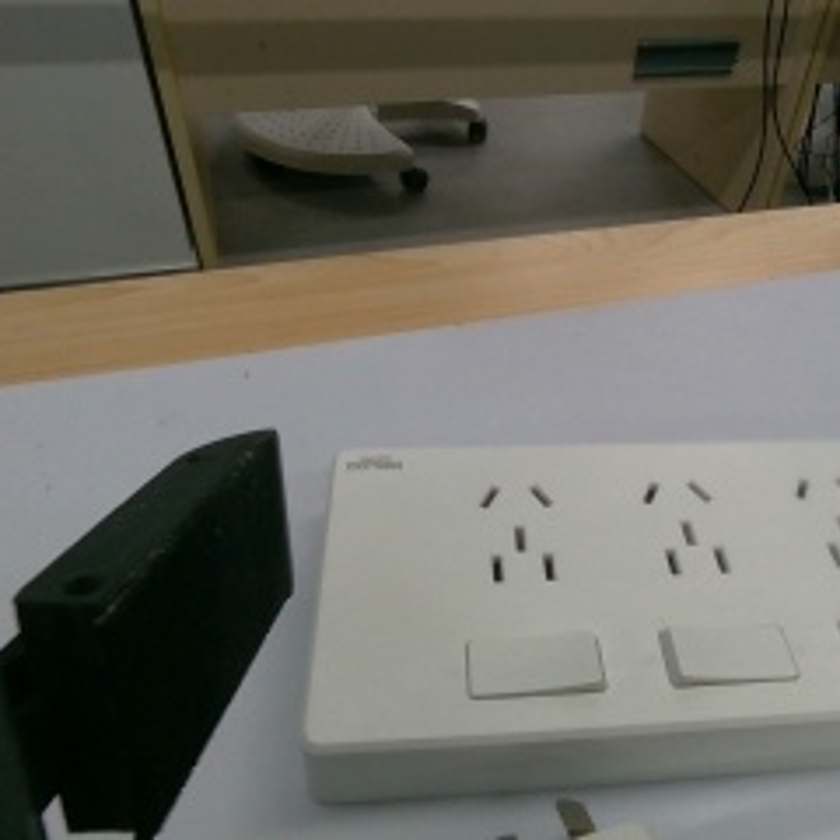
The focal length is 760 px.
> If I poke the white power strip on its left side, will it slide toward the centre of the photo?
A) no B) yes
A
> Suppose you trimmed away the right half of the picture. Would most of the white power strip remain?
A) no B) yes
A
